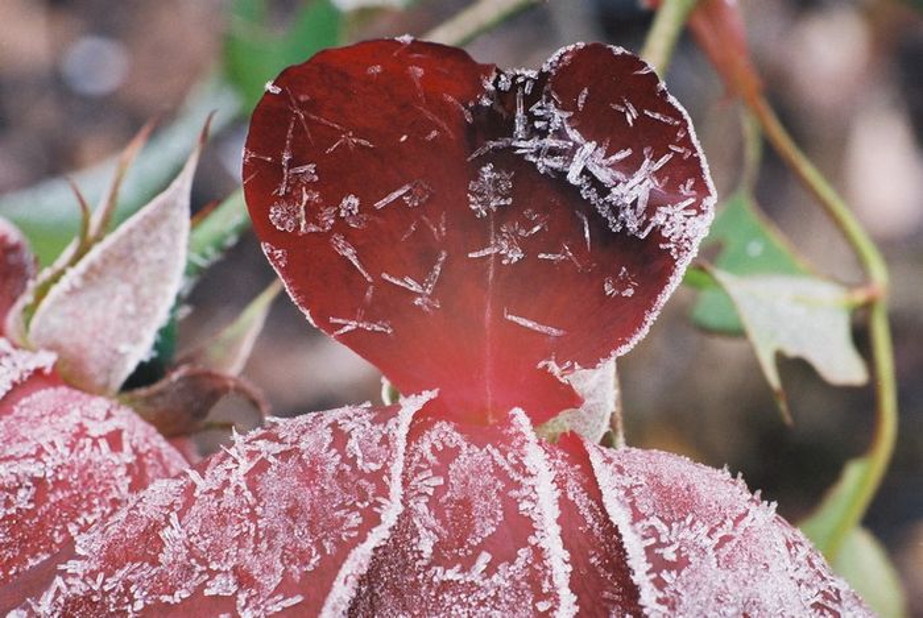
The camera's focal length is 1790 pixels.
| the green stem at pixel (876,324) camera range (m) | 0.13 |
